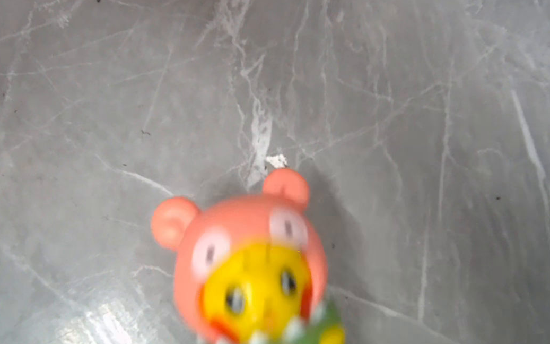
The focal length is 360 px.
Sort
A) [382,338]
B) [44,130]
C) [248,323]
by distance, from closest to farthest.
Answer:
[248,323] < [382,338] < [44,130]

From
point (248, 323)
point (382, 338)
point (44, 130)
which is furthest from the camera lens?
point (44, 130)

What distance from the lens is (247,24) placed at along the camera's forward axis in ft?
0.493

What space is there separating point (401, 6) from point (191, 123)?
9.4cm

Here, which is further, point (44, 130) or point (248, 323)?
point (44, 130)

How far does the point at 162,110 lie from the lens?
14.0 cm

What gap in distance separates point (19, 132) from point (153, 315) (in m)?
0.085

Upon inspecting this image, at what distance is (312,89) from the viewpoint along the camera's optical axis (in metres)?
0.142

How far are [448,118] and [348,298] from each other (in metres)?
0.073

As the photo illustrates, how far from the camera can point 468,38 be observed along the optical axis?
5.84 inches

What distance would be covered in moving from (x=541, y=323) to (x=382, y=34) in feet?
0.369

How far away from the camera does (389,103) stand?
0.141 meters

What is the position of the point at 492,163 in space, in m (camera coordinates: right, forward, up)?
(0.079, 0.134, 0.002)

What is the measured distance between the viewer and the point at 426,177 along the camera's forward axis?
13.3 centimetres

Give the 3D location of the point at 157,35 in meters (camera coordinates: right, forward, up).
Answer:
(-0.047, 0.149, 0.050)

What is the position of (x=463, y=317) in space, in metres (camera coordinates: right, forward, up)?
(0.064, 0.119, -0.046)

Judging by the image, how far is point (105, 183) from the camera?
0.432 feet

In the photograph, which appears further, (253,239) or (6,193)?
(6,193)

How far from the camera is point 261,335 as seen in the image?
0.267 ft

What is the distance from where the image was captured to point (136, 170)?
0.437ft

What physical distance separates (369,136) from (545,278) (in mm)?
75

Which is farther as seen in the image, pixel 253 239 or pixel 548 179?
pixel 548 179

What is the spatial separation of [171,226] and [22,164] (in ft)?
0.231
